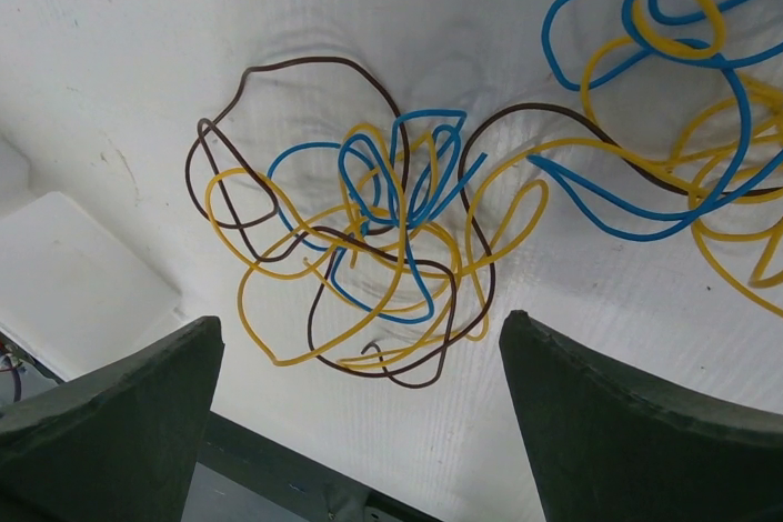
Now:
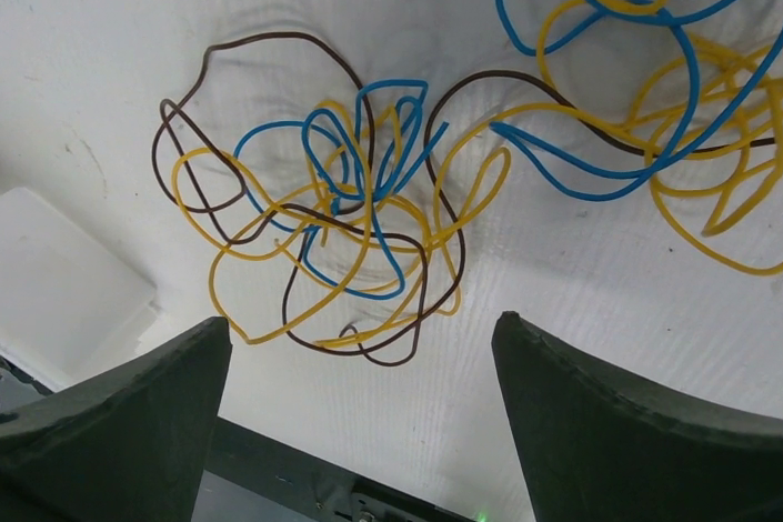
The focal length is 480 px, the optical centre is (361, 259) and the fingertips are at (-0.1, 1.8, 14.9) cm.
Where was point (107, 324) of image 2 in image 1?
[131, 329]
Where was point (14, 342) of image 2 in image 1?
[39, 340]
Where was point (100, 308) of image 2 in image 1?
[125, 312]
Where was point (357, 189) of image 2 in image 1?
[389, 213]
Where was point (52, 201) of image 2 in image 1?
[85, 207]
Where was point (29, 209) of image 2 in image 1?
[63, 214]
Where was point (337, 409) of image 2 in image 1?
[355, 425]
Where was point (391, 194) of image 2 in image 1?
[425, 222]
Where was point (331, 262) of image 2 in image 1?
[357, 280]
